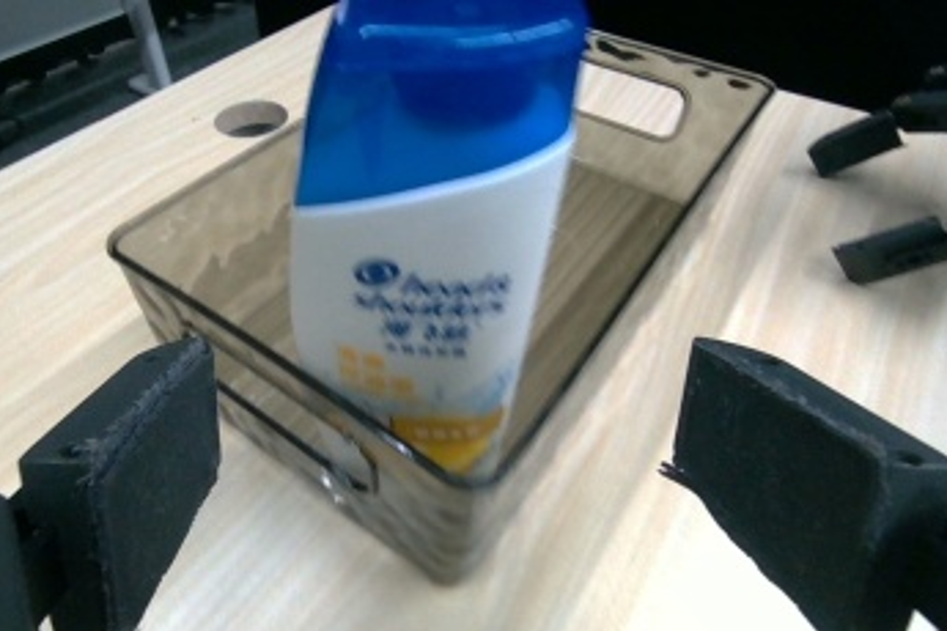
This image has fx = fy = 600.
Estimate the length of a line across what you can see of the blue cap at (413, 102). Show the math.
True size: about 4.7 cm
Opposite edges: (311, 102), (572, 102)
Size in the image = 572 - 311 = 261 px
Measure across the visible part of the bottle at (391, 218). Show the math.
True size: about 5.3 cm
Opposite edges: (294, 205), (546, 241)
Size in the image = sqrt((546 - 294)^2 + (241 - 205)^2) = 255 px
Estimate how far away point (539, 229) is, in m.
0.120
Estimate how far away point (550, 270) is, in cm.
30.3
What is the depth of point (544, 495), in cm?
22.3
